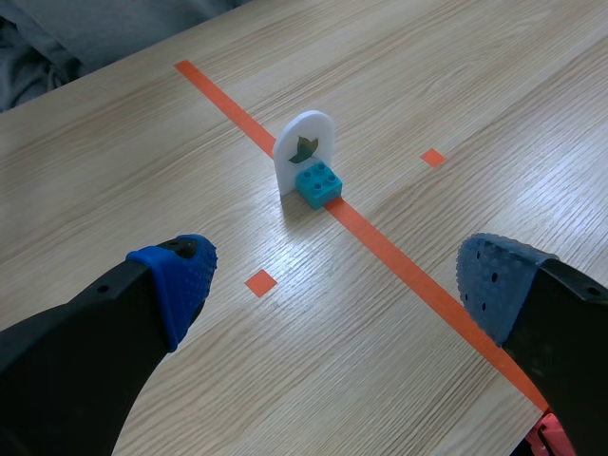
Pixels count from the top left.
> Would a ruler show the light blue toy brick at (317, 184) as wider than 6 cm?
no
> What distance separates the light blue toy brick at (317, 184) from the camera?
344 mm
